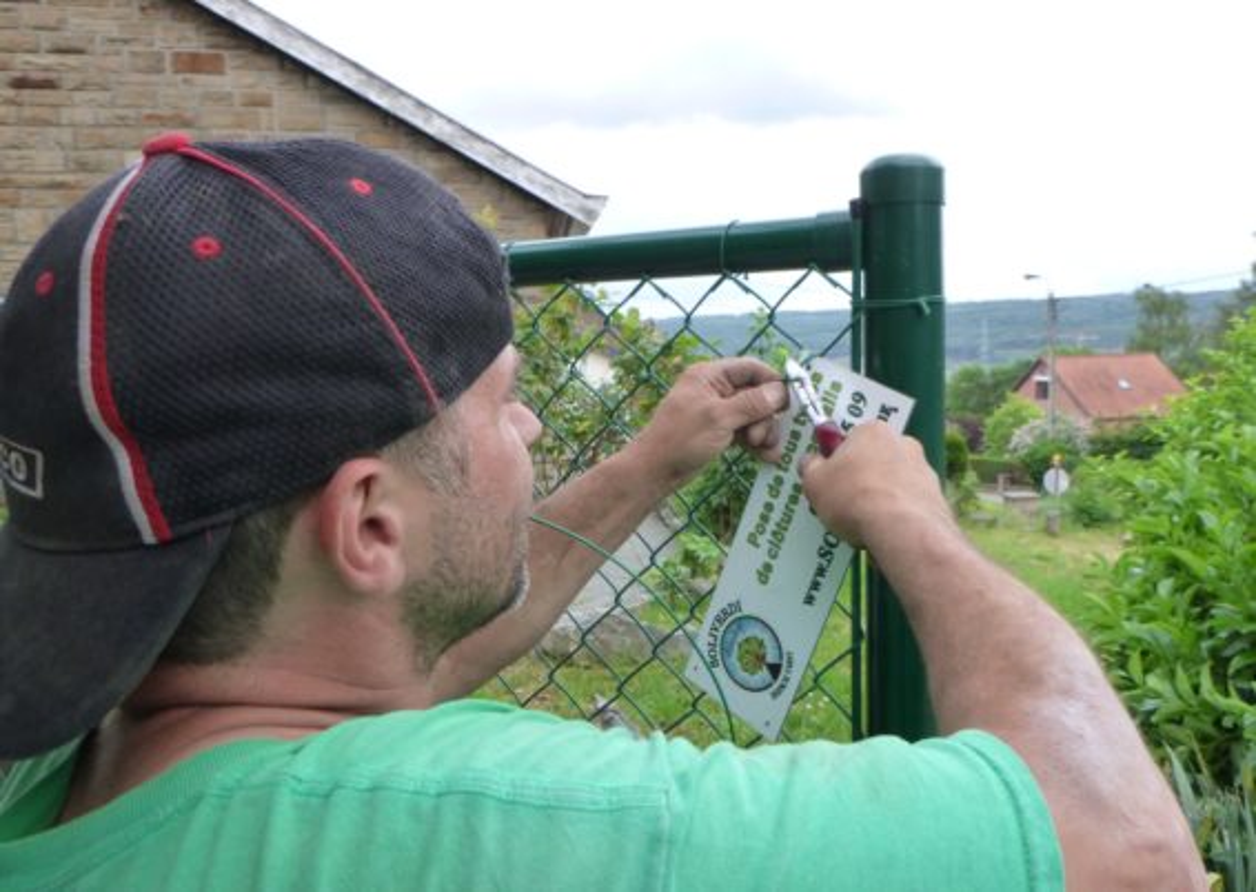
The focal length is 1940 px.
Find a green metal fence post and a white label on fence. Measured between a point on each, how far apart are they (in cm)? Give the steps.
Green metal fence post: at (913, 373), depth ~ 134.9 cm
White label on fence: at (784, 564), depth ~ 139.3 cm
Difference across the image ~ 16.0 cm
Depth difference = 139.3 - 134.9 = 4.4 cm
Straight-line distance = sqrt(difference across the image**2 + depth difference**2) = sqrt(16.0**2 + 4.4**2) = 16.6 cm
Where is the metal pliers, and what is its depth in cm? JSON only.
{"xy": [813, 409], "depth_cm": 136.9}
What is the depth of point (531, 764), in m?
1.06
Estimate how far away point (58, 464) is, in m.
1.12
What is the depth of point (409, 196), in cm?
117.5
